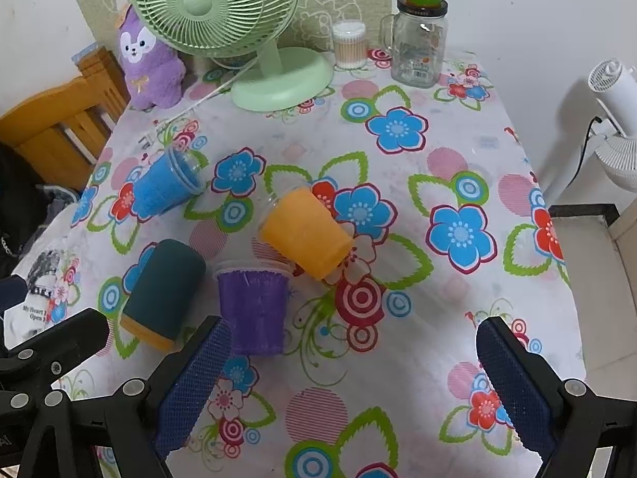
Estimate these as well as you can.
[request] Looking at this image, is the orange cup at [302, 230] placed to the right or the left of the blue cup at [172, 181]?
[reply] Right.
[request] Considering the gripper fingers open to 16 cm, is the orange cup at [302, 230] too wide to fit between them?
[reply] No.
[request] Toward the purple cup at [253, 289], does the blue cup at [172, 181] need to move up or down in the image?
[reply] Down.
